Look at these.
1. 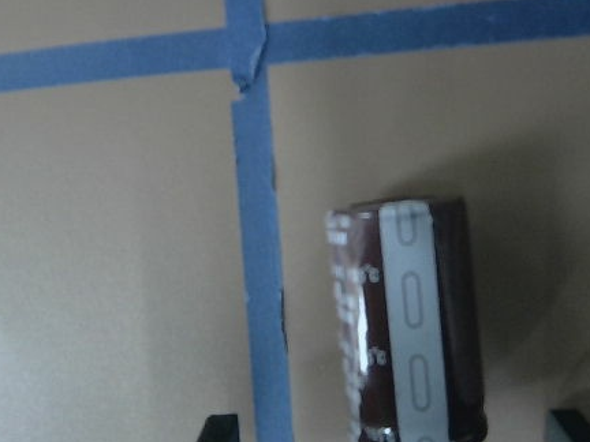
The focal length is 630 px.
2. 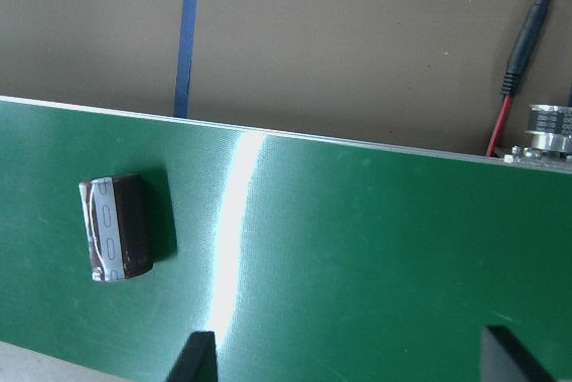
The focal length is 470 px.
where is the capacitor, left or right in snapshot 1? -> Right.
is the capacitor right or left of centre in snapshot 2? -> Left.
